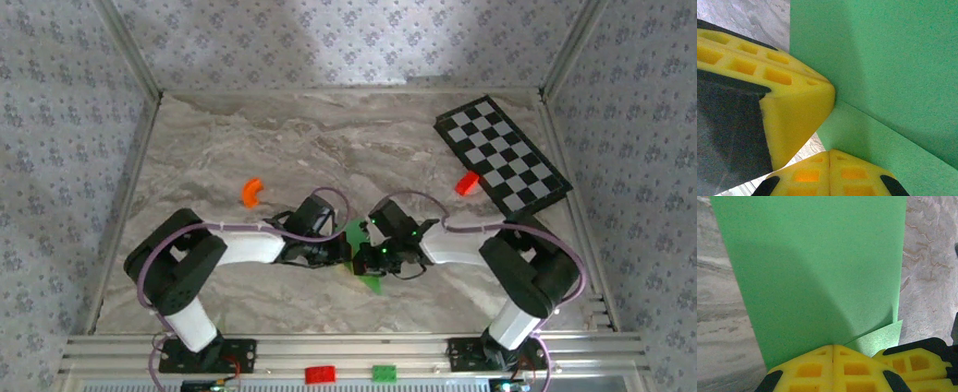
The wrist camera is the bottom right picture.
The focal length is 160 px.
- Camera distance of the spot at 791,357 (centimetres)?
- 7.7 cm
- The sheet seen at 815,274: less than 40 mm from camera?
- no
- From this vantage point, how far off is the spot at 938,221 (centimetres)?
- 14.0 cm
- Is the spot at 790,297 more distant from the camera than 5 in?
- no
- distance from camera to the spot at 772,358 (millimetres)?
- 71 mm
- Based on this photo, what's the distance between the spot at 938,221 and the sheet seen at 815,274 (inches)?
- 5.2 in
